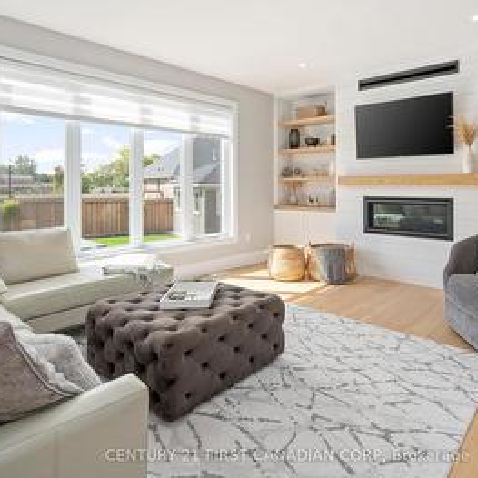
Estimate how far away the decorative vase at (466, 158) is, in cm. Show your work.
Edges: (467, 143), (467, 173)
Physical size ≈ 31.1 cm
Size in the image = 173 - 143 = 30 px
Focal length ≈ 380 px
Depth = focal length · physical size / size in the image = 380 · 31.1 / 30 = 393.9 cm
